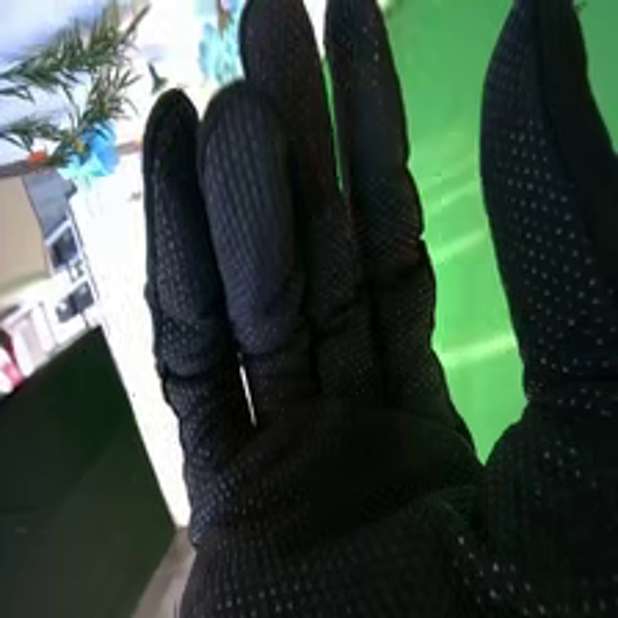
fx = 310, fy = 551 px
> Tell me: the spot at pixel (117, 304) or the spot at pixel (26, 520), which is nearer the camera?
The spot at pixel (26, 520)
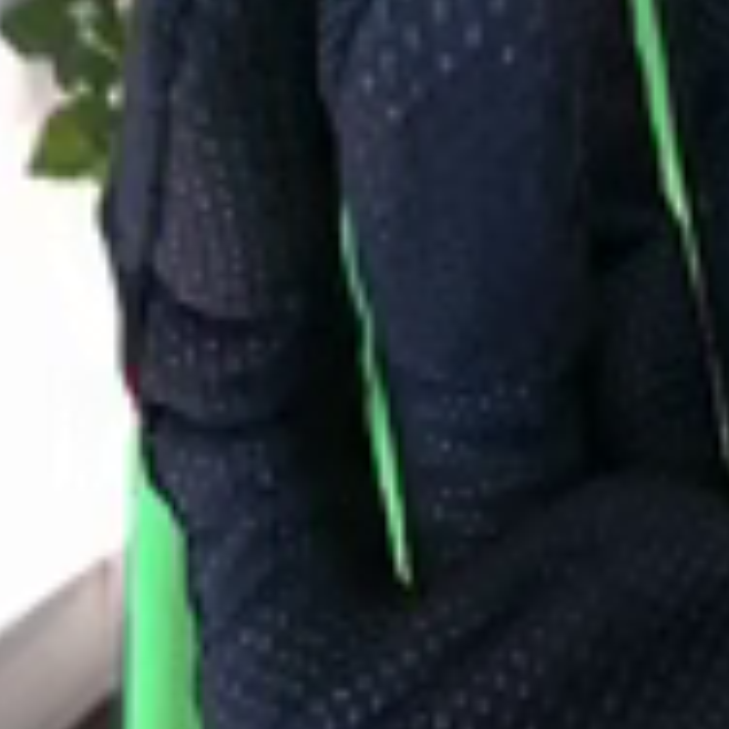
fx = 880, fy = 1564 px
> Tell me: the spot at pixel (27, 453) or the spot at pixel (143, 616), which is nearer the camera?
The spot at pixel (143, 616)
